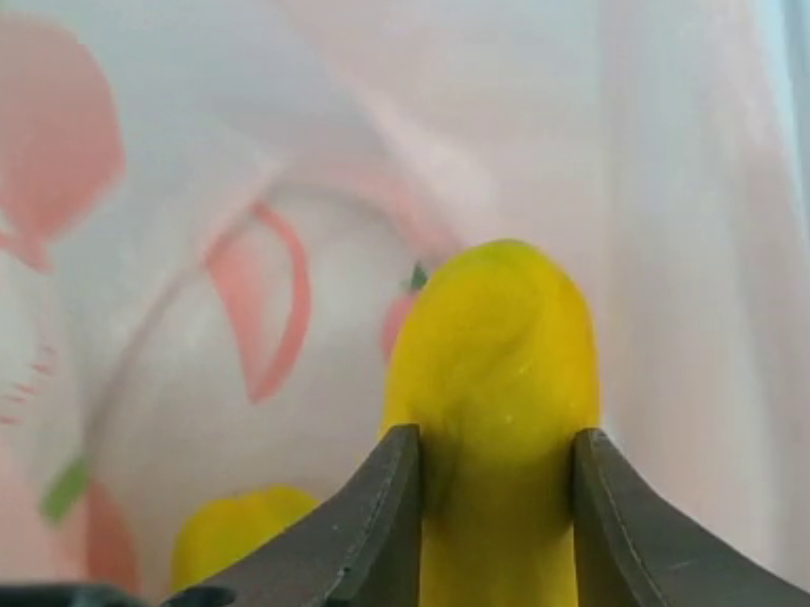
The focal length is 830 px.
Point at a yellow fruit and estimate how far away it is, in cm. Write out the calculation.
Pixel: (228, 527)
Edge pixels: (171, 563), (294, 489)
Span in the image = √((294 - 171)² + (563 - 489)²) = 144 px
Real span ≈ 4.4 cm
Depth = focal length × real span / span in the image = 830 × 4.4 / 144 = 25.4 cm
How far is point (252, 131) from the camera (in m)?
0.296
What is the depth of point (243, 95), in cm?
29.5
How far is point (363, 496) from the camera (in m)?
0.110
